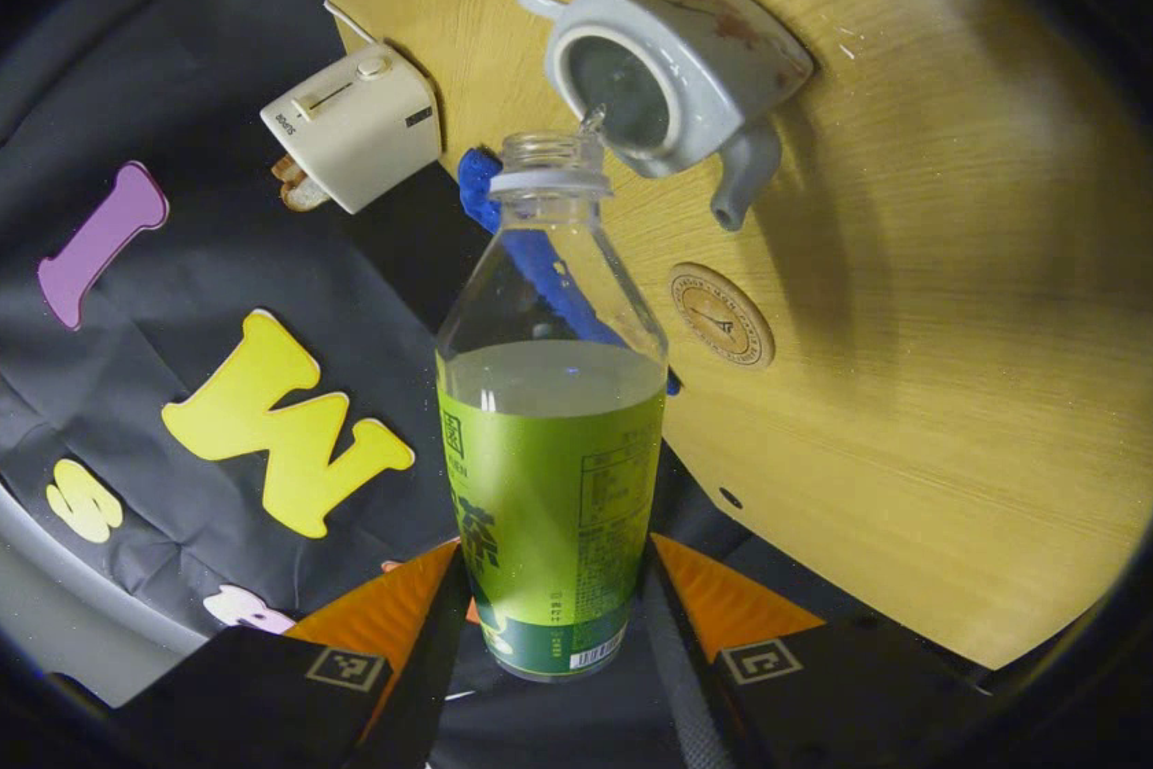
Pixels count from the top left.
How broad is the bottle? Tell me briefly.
Roughly 5.2 centimeters.
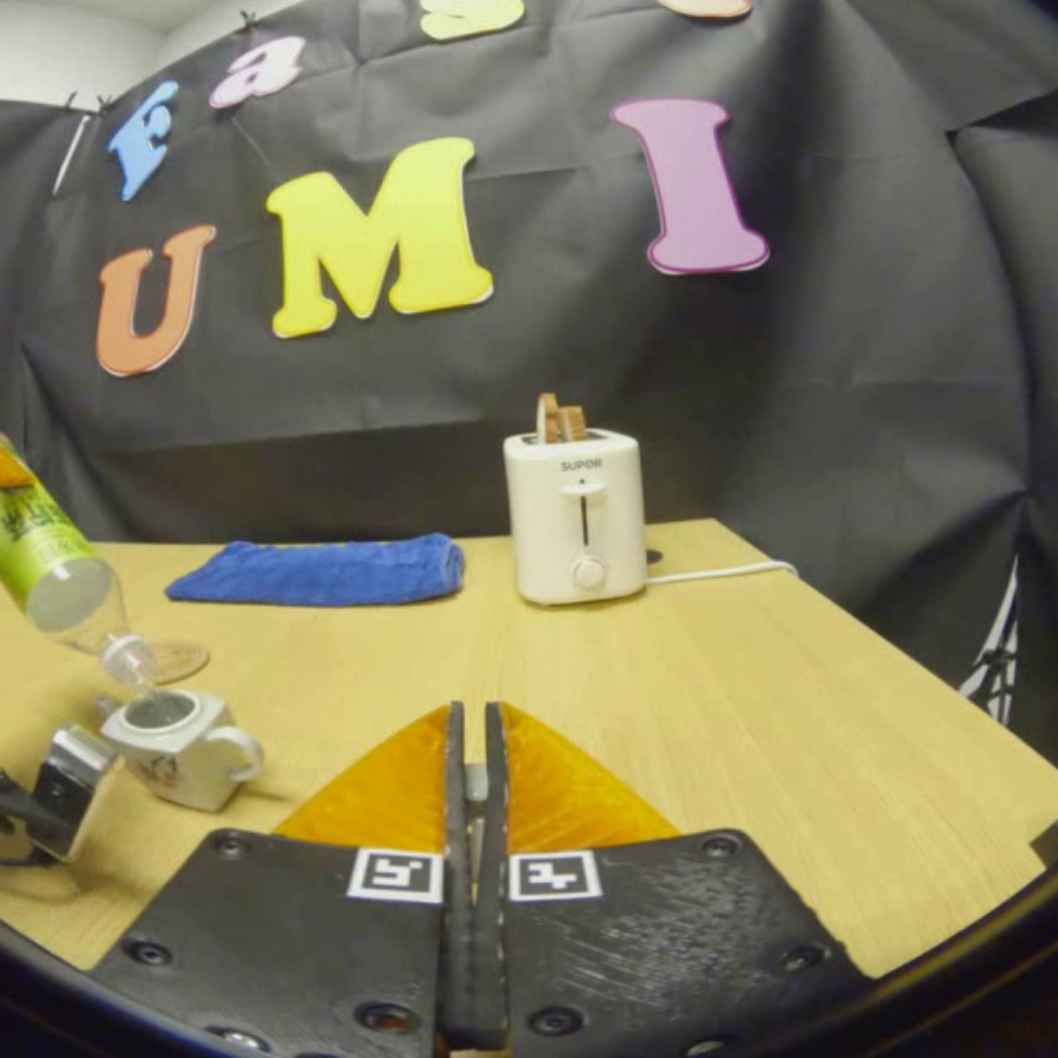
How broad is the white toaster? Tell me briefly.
Roughly 12.0 centimeters.
